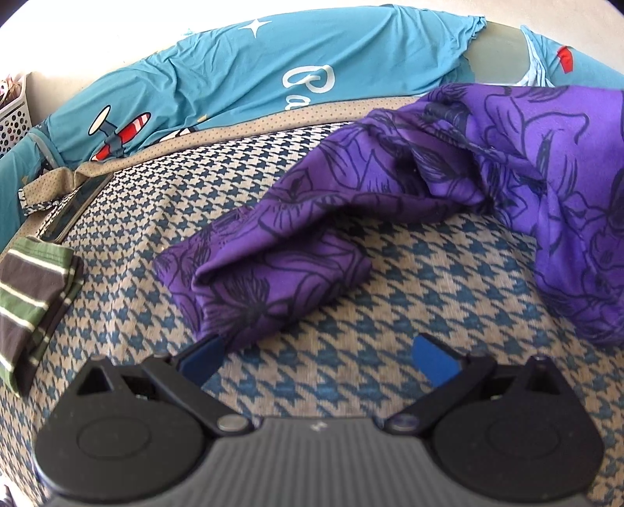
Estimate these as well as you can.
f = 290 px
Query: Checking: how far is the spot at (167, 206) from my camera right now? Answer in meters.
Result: 0.294 m
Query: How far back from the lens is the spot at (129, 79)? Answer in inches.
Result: 13.5 in
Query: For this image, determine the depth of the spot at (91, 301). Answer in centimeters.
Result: 22.6 cm
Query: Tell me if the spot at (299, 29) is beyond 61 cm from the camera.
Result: no
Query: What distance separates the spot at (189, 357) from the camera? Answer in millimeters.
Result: 104 mm
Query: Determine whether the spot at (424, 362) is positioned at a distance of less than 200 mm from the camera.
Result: yes
